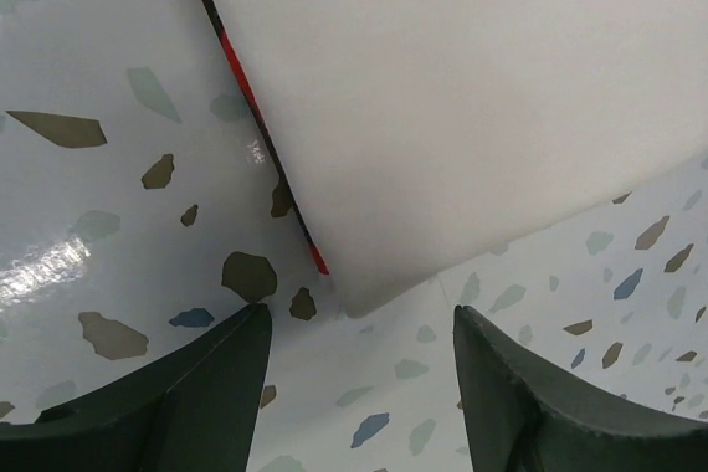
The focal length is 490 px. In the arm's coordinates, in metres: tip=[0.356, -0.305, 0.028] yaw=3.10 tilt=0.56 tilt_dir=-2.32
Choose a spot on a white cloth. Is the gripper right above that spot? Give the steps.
White cloth: at (462, 90)
Where the gripper would land: (360, 313)
Error right in the image ~ 0.026 m
Error up in the image ~ 0.066 m
Image right, in the arm's axes = (cos(yaw), sin(yaw)) = (cos(3.10), sin(3.10)) = (-0.999, 0.042)
Image up, in the arm's axes = (-sin(yaw), cos(yaw)) = (-0.042, -0.999)
Move = error right * image right + error up * image up = 0.026 * (-0.999, 0.042) + 0.066 * (-0.042, -0.999) = (-0.029, -0.065) m
New position = tip + move = (0.356, -0.305) + (-0.029, -0.065) = (0.327, -0.370) m
Length of the move = sqrt((-0.029)**2 + (-0.065)**2) = 0.071 m
Lined up (within 0.02 m)? 0.071 >= 0.02, so no
